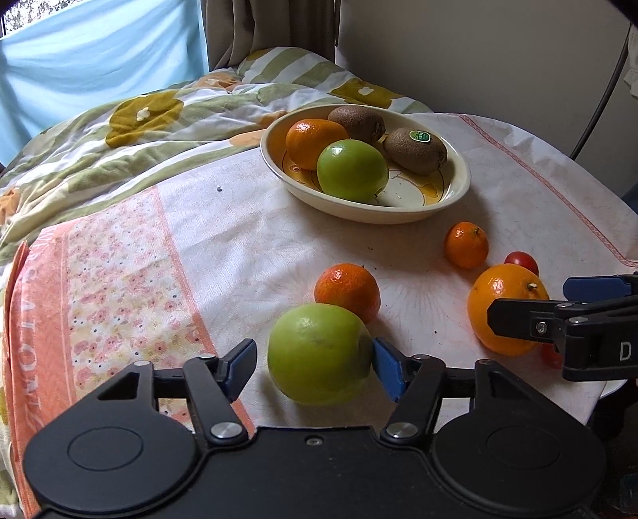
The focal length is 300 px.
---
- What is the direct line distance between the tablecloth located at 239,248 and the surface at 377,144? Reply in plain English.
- It's about 0.197 meters.
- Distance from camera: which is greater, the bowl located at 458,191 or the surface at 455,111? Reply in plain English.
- I'd go with the surface at 455,111.
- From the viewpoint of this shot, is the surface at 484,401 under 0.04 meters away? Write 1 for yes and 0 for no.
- 0
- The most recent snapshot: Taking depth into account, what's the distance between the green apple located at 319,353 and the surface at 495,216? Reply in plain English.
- That's roughly 0.246 meters.
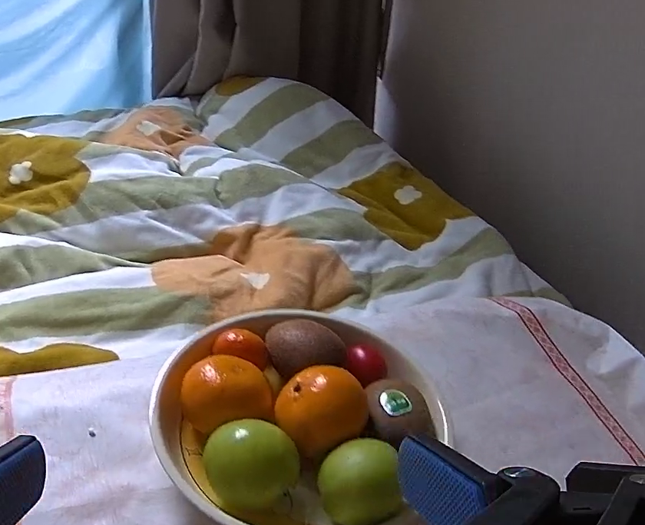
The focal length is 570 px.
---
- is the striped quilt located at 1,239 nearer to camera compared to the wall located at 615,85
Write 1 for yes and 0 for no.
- 1
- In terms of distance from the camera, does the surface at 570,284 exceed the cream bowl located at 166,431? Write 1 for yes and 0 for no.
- 1
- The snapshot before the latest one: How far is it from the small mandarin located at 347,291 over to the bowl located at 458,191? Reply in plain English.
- approx 0.142 meters
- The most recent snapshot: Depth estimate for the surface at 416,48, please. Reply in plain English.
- Depth: 1.383 meters.
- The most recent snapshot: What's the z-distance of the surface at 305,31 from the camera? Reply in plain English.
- Somewhere near 1.401 meters.
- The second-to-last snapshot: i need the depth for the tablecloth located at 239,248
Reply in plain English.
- Looks like 0.220 meters.
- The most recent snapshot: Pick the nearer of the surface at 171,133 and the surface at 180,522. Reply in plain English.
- It's the surface at 180,522.
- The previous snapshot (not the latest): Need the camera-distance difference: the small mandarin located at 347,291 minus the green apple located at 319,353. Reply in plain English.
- Something like 0.040 meters.
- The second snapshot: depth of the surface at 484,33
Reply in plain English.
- Depth: 1.167 meters.
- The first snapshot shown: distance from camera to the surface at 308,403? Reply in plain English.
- Approximately 0.132 meters.
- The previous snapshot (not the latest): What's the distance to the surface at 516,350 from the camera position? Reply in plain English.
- It's about 0.150 meters away.
